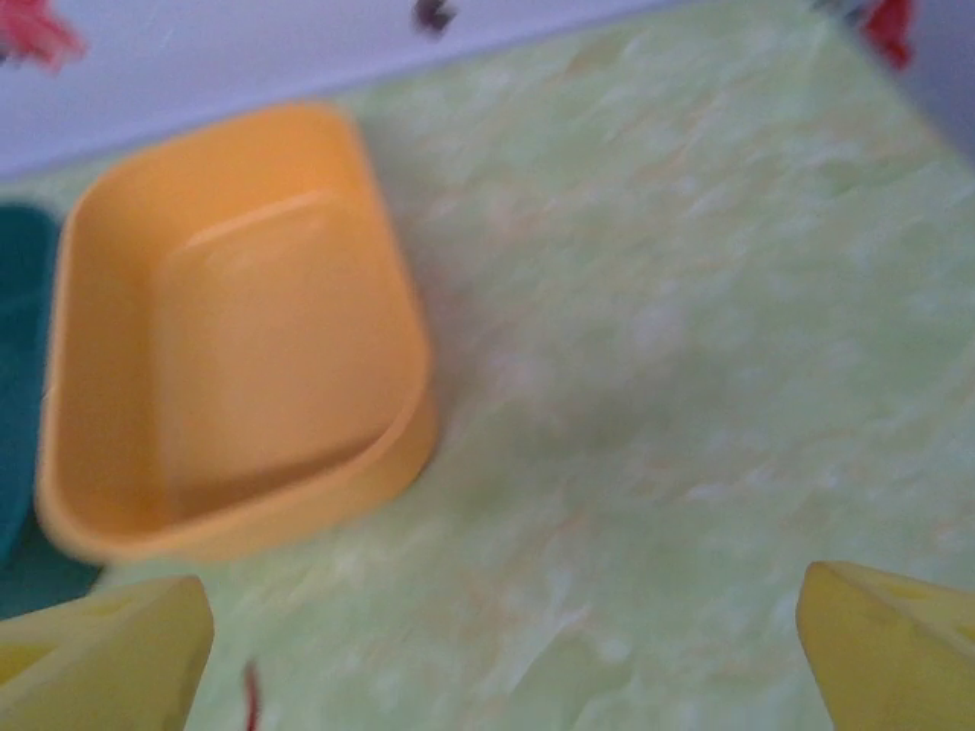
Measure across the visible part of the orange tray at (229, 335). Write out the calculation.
Real size: about 16.6 cm
Edge pixels: (47, 393), (414, 285)
Size in the image = sqrt((414 - 47)^2 + (393 - 285)^2) = 383 px
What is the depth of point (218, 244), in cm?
37.5
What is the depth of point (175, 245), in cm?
37.1
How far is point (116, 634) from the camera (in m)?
0.074
